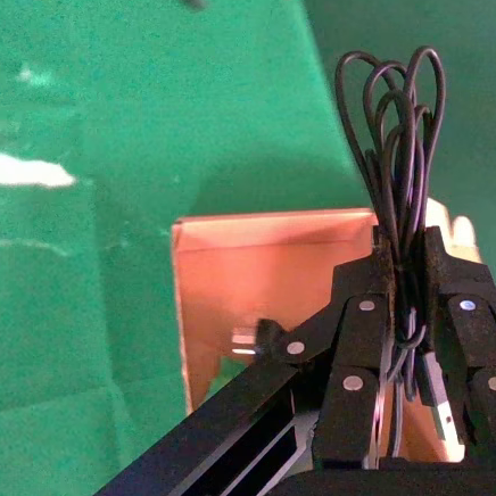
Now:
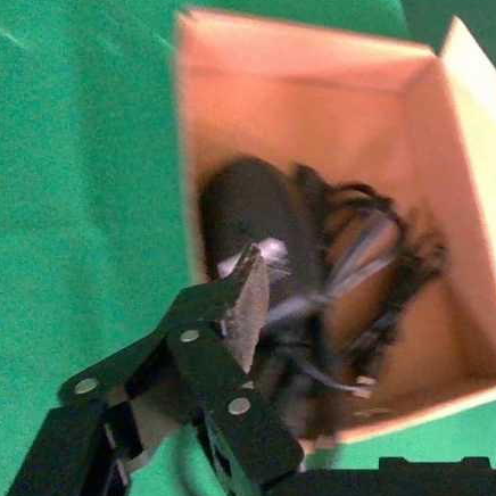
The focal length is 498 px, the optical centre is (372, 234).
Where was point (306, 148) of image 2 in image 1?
[278, 300]
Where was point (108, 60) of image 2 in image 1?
[125, 254]
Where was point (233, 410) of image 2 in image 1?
on the gripper
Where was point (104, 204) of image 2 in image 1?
[122, 367]
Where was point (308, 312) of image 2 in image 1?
hidden
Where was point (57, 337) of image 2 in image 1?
[88, 476]
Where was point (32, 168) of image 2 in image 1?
[71, 346]
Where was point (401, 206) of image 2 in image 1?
hidden
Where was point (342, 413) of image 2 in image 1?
out of view
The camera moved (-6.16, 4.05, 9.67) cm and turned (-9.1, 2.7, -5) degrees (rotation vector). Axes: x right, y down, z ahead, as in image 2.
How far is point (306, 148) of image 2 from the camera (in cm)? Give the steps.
In image 1: (278, 300)
Lens distortion: small
With the camera's turn undone = (278, 300) rotated by (9.1, -2.7, 5) degrees = (252, 211)
Shift in y = 211 - 148 = 63 px
Pixels from centre = 211 - 234 = -23 px
Depth = (focal length * move down - pixels from centre * move ahead) / shift = (498 * 4.05 - (-23) * 9.67) / 63 = (2016.9 - (-222.41)) / 63 = 2239.31 / 63 = 35.5 cm
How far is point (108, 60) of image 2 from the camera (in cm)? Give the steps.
In image 1: (125, 254)
Lens distortion: small
With the camera's turn undone = (125, 254) rotated by (9.1, -2.7, 5) degrees = (95, 151)
Shift in y = 151 - 60 = 91 px
Pixels from centre = 151 - 234 = -83 px
Depth = (focal length * move down - pixels from centre * move ahead) / shift = (498 * 4.05 - (-83) * 9.67) / 91 = (2016.9 - (-802.61)) / 91 = 2819.51 / 91 = 31.0 cm
